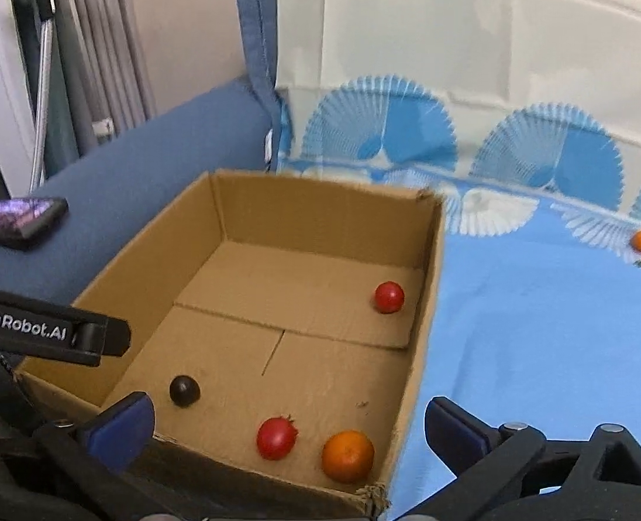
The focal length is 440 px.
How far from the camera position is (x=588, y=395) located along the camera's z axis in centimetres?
37.5

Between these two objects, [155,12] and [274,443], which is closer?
[274,443]

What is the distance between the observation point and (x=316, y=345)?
42.9cm

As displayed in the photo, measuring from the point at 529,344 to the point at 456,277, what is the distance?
135 millimetres

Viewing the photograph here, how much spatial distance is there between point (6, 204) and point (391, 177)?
1.939 ft

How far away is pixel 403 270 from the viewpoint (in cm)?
51.2

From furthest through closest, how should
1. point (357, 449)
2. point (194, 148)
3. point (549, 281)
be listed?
point (194, 148)
point (549, 281)
point (357, 449)

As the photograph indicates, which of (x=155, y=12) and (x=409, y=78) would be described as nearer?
(x=409, y=78)

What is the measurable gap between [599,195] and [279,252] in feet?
1.78

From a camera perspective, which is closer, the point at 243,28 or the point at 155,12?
the point at 243,28

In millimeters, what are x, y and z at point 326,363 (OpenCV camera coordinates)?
(6, 98, 409)

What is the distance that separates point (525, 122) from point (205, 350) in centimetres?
58.5

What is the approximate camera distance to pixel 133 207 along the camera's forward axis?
1.555 feet

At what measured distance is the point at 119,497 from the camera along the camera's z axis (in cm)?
5.9

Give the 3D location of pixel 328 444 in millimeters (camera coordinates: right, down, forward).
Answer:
(8, 135, 305)

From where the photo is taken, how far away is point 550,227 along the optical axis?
0.61 meters

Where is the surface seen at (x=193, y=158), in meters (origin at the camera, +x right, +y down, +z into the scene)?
(-0.174, -0.144, 0.581)

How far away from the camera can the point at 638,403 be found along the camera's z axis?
1.162ft

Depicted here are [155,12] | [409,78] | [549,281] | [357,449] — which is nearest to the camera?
[357,449]

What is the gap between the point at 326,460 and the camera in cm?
29.8

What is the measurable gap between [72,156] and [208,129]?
1.517 feet

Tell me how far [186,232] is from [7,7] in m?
0.90

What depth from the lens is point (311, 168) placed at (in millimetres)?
789
